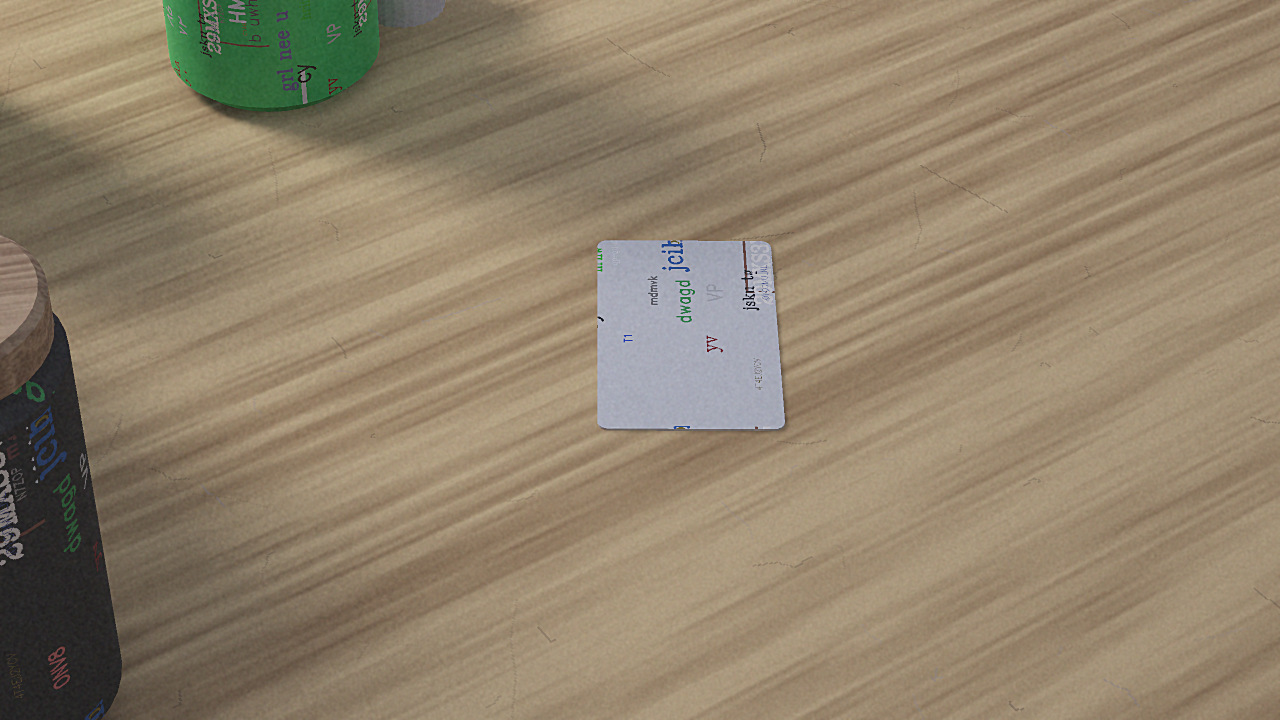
The distance from the camera to the card at (x=687, y=337) is 78.7 cm.
Out of the surface at (x=629, y=278) and the surface at (x=30, y=552), the one further from the camera is the surface at (x=629, y=278).
The z-distance from the camera to the surface at (x=19, y=431) is 59.0 cm.
The distance from the surface at (x=19, y=431) to the surface at (x=629, y=278) is 26.0 cm.
